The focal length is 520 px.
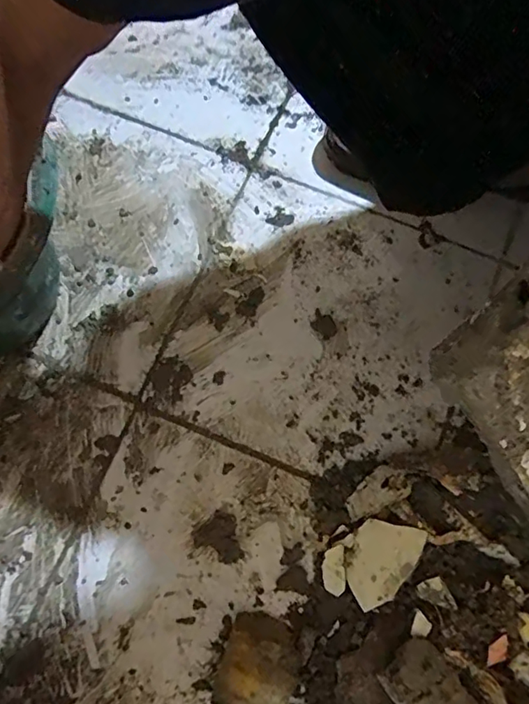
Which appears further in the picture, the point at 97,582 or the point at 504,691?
the point at 97,582

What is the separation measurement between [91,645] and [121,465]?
16.1 cm

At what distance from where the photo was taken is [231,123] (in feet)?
2.046

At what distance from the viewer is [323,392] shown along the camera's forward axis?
53.6 cm

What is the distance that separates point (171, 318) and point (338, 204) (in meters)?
0.230

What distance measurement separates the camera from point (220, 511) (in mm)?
501

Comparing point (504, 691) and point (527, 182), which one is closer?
point (504, 691)

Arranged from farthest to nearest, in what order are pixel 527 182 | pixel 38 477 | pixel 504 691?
pixel 527 182
pixel 38 477
pixel 504 691

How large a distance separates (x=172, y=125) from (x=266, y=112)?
0.113 m

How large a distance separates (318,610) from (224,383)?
23.3cm

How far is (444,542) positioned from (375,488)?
76 millimetres

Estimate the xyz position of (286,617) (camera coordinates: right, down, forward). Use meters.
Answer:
(0.020, 0.245, 0.474)

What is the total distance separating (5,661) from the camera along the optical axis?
0.464 metres

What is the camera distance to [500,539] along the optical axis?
1.560 feet

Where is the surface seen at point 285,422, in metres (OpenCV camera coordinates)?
(0.021, 0.072, 0.526)

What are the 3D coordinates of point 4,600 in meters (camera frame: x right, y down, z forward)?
(-0.239, 0.229, 0.477)

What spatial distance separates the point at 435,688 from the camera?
414 millimetres

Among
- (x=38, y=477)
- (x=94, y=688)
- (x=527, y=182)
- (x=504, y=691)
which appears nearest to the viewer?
(x=504, y=691)

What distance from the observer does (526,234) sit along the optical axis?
0.587 meters

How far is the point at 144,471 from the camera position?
512 millimetres

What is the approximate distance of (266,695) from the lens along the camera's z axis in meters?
0.429

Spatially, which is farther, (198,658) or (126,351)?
(126,351)

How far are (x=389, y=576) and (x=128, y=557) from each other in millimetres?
241
